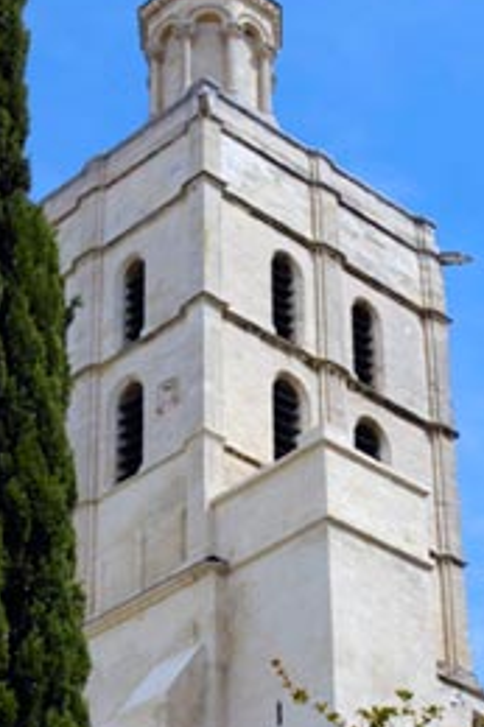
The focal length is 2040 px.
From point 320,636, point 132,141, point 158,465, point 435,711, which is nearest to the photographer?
point 435,711

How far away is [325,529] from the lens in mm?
24530

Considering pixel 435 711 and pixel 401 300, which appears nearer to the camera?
pixel 435 711

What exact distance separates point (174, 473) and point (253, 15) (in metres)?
13.2

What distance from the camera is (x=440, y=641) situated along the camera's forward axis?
33322mm

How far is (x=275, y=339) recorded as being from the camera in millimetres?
33877

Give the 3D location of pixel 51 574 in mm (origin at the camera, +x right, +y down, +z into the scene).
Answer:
(-908, 1009, 9745)

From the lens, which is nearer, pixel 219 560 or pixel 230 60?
pixel 219 560

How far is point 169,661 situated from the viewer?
86.5 feet

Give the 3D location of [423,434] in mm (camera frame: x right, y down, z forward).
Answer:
(3233, 1268, 36097)

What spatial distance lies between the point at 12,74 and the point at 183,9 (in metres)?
29.5

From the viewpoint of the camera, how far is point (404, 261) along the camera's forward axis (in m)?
38.5

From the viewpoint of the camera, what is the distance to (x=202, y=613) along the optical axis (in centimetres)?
2652

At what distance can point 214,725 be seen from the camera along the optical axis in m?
25.4

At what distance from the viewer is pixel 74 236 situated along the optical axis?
37348mm

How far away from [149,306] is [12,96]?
23094 mm

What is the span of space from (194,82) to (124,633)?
44.0ft

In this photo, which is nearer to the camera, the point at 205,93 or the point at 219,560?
the point at 219,560

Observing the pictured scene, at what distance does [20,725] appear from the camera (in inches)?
361

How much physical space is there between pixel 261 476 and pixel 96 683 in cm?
392

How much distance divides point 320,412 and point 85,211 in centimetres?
655

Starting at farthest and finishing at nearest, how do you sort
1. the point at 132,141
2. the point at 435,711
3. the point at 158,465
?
the point at 132,141
the point at 158,465
the point at 435,711

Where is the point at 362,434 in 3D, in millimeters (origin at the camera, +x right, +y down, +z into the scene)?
(2084, 1235, 35195)
